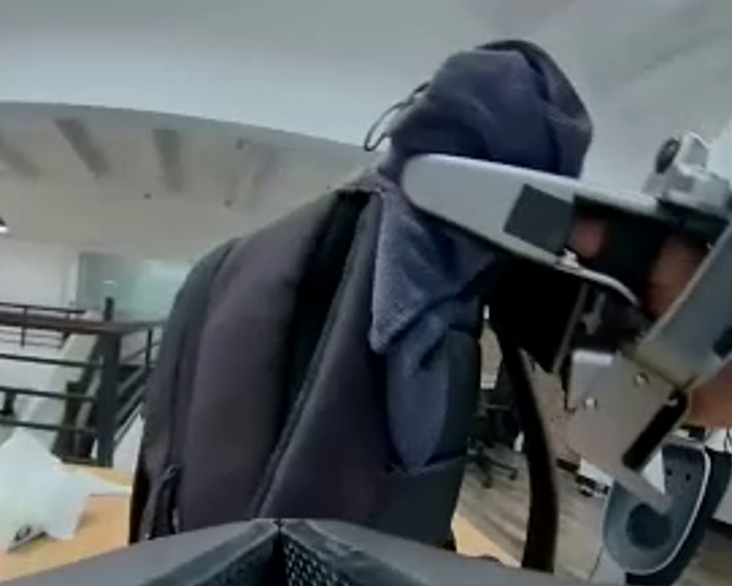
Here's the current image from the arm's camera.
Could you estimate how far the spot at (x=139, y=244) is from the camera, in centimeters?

563.4

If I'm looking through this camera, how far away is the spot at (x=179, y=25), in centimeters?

200.5

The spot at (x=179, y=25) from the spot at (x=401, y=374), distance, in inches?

104.8

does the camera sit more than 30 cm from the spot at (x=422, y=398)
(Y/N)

N

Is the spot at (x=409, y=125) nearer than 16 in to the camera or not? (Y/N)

Y

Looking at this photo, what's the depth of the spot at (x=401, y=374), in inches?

7.0

